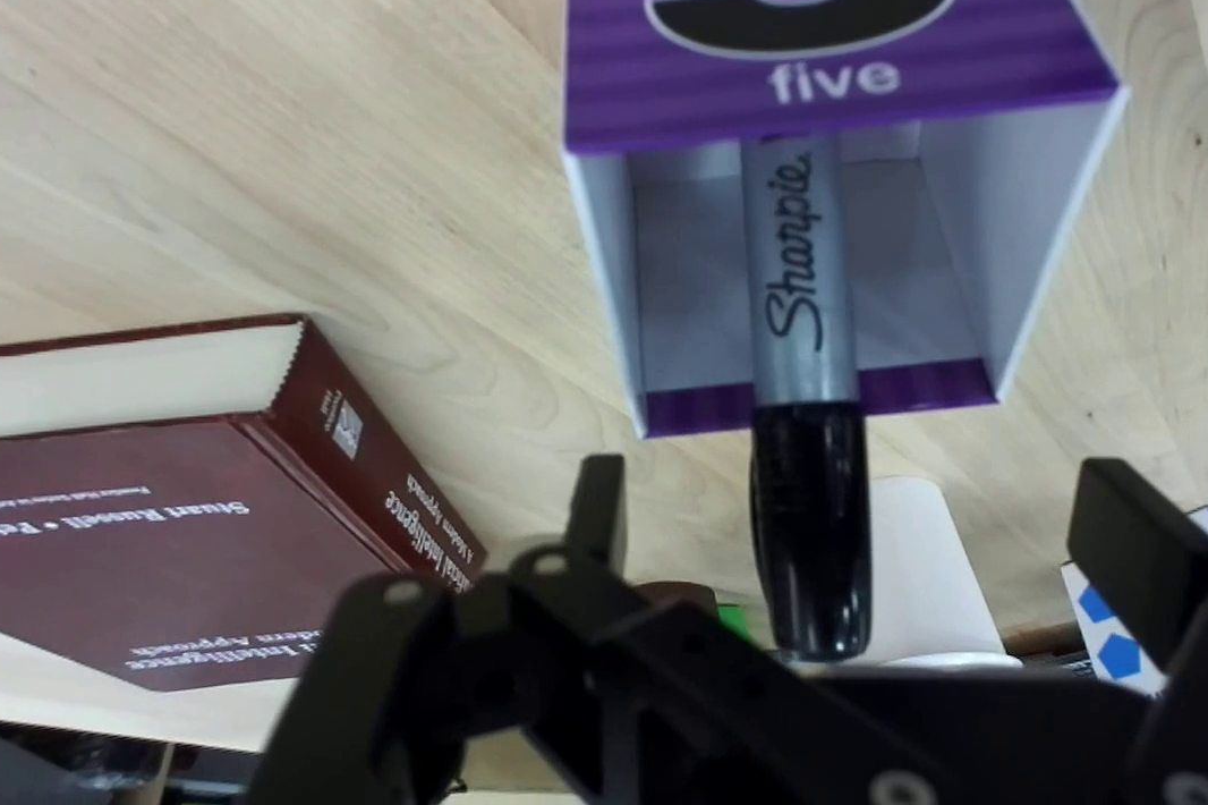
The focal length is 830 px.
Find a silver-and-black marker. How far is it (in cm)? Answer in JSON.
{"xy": [809, 440], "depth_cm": 15.7}
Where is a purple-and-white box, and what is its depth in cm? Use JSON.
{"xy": [960, 86], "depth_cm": 12.7}
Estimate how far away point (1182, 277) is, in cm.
27.9
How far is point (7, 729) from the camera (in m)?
2.136
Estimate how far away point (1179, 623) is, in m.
0.128
